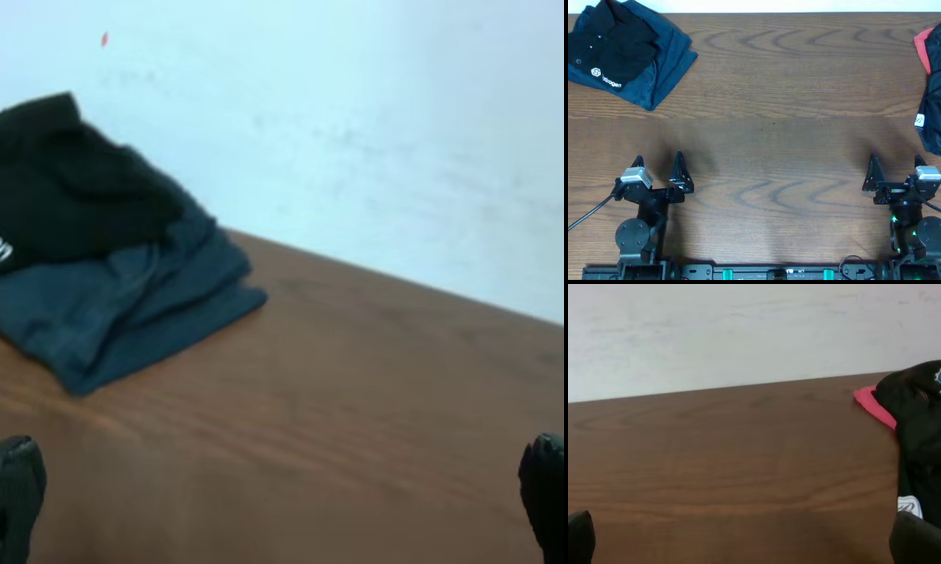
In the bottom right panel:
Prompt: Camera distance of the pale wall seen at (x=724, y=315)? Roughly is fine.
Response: 54 cm

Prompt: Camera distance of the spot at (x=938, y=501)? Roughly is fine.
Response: 30 cm

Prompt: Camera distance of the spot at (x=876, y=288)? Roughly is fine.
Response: 52 cm

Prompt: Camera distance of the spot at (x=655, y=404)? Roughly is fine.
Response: 57 cm

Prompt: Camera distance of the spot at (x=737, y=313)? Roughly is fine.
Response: 54 cm

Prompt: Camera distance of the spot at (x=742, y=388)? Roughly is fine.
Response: 60 cm

